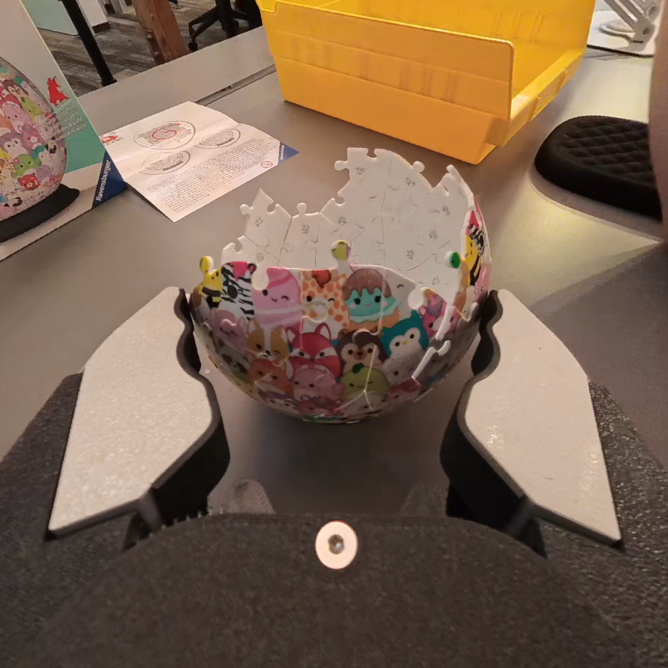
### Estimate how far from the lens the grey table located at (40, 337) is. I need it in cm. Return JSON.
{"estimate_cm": 22.9}

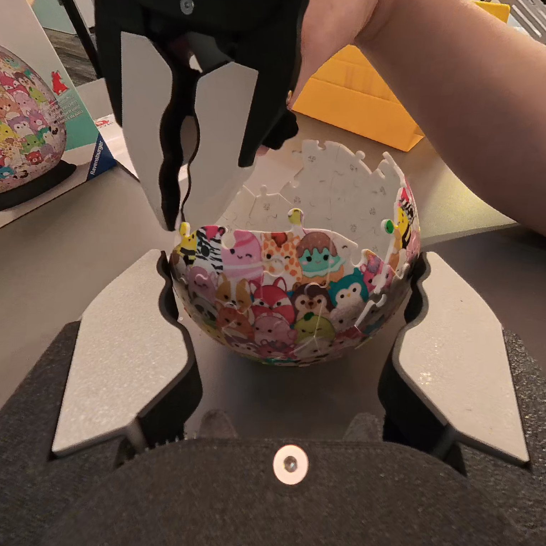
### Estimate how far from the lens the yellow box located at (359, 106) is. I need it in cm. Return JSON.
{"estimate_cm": 31.8}

